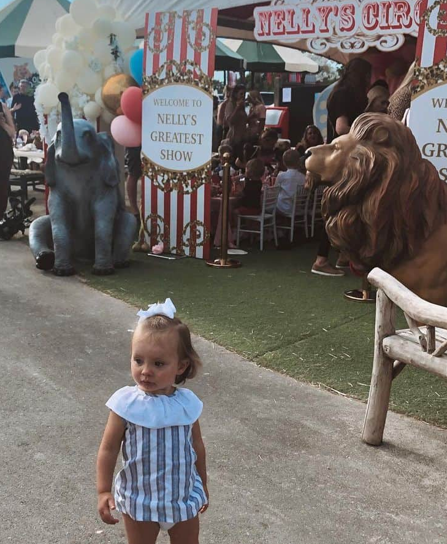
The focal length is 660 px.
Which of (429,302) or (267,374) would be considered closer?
(429,302)

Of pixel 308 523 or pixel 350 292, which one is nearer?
pixel 308 523

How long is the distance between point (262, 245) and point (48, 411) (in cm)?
437

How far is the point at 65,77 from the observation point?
7.36 m

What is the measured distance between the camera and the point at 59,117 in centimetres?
739

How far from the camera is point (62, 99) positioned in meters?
5.80

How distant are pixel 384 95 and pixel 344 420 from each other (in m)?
3.86

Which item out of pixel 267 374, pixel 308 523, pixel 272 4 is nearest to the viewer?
pixel 308 523

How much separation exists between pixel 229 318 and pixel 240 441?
1.87 m

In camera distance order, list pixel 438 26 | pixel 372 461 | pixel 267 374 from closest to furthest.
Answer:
1. pixel 372 461
2. pixel 267 374
3. pixel 438 26

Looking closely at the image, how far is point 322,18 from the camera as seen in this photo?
5638 millimetres

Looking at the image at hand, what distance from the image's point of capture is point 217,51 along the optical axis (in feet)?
48.3

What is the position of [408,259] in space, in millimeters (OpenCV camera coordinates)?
(928, -64, 3402)

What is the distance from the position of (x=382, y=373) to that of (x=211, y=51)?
4.28 m

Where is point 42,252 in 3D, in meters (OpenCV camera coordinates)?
(-1.75, -0.19, 6.27)

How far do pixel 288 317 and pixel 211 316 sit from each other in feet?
1.92

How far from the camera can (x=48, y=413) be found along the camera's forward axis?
135 inches

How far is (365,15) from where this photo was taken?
17.7 feet

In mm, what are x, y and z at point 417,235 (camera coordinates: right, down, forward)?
(962, -180, 3364)

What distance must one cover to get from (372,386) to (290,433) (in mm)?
471

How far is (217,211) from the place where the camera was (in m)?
7.36

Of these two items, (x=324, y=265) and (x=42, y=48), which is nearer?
(x=324, y=265)

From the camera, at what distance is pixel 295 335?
472cm
